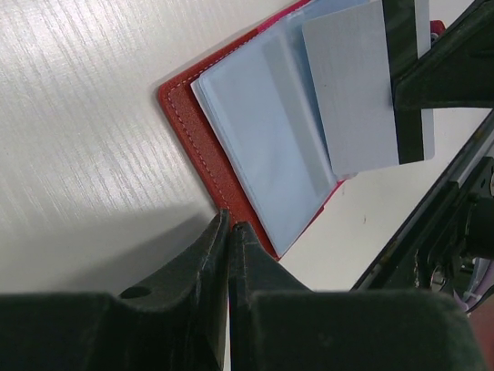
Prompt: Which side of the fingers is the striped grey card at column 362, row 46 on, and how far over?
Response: 6.1 cm right

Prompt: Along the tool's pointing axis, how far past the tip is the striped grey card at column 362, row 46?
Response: 7.4 cm

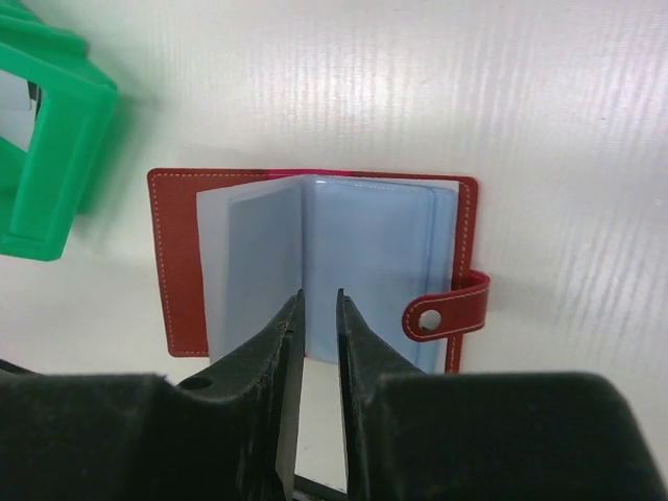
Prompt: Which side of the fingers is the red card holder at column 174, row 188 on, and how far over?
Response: 7.7 cm left

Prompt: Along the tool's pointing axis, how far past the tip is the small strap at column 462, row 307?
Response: 0.9 cm

